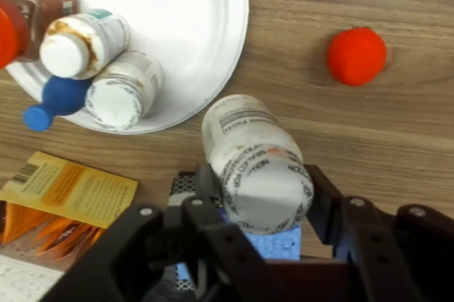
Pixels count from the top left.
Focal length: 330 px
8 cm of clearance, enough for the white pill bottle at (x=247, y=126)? Yes.
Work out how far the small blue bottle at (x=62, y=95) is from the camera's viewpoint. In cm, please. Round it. Approximately 23 cm.
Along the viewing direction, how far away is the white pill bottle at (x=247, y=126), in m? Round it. Approximately 0.16 m.
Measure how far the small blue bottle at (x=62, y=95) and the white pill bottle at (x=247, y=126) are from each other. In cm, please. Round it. Approximately 14 cm.
